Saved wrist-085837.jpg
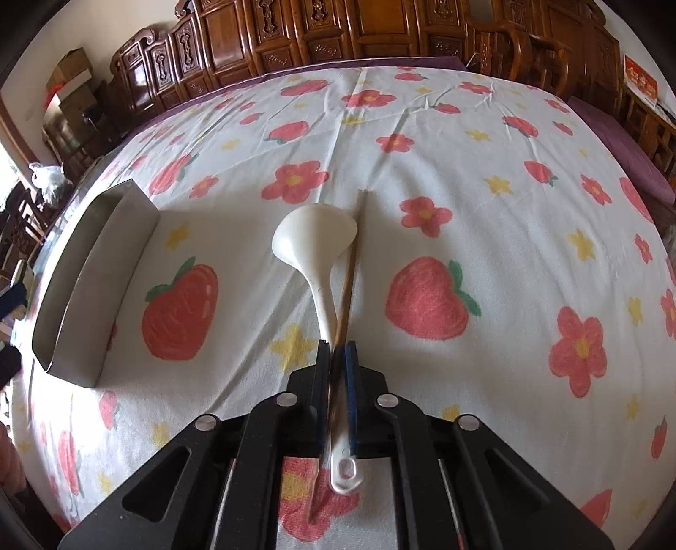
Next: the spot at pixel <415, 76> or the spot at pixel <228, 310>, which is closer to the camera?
spot at pixel <228, 310>
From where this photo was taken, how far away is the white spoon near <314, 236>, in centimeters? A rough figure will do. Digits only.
14
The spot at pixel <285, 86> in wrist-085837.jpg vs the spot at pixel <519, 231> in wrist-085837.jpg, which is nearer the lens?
spot at pixel <519, 231> in wrist-085837.jpg
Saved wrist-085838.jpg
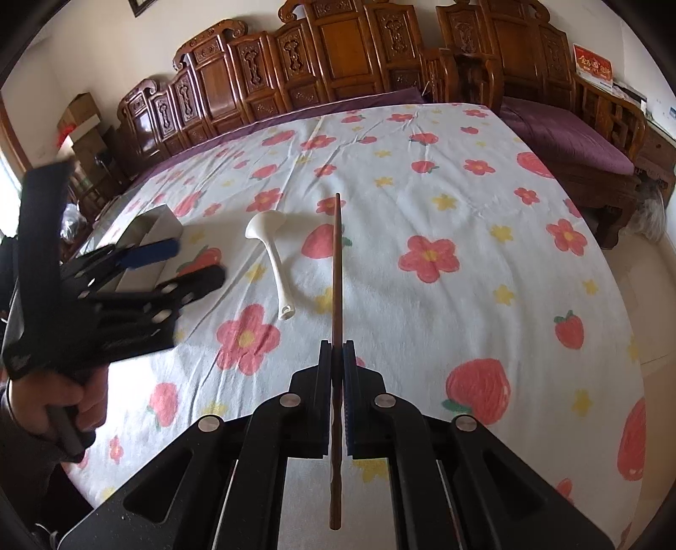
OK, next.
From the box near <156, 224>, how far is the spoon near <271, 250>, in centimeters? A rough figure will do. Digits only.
21
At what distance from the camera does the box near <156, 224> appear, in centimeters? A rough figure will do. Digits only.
31
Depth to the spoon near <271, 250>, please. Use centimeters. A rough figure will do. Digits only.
27
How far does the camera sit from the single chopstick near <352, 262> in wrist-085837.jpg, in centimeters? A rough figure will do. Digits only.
16
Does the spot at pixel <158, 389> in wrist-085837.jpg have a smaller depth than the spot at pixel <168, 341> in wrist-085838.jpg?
No.
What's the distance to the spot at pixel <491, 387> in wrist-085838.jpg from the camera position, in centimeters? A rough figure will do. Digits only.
15
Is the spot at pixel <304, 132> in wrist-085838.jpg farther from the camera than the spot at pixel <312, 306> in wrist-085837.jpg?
Yes.
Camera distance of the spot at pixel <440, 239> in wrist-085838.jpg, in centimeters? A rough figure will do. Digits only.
24
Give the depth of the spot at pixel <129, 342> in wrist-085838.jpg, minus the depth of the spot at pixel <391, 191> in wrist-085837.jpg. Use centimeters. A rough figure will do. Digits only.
-8
